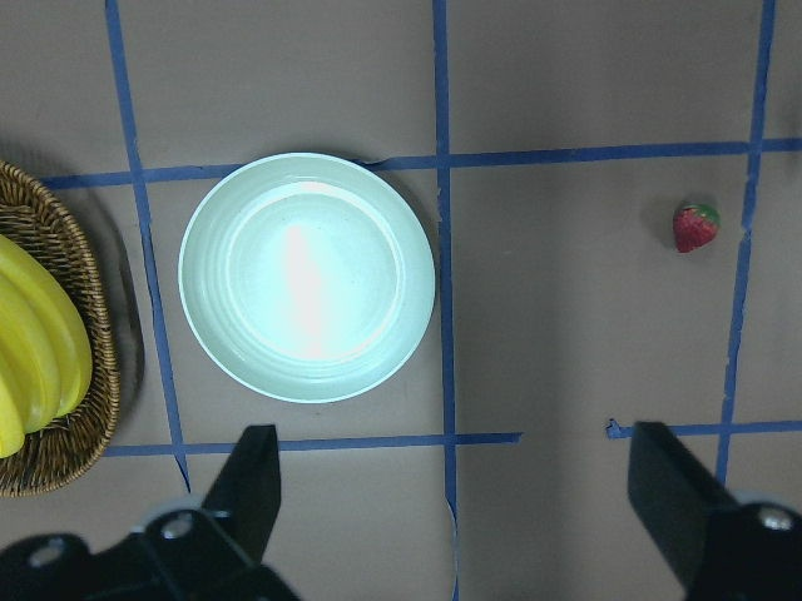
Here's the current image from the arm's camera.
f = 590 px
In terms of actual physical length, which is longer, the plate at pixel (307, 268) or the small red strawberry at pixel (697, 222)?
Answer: The plate
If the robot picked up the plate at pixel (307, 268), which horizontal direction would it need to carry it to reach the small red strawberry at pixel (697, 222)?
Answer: Right
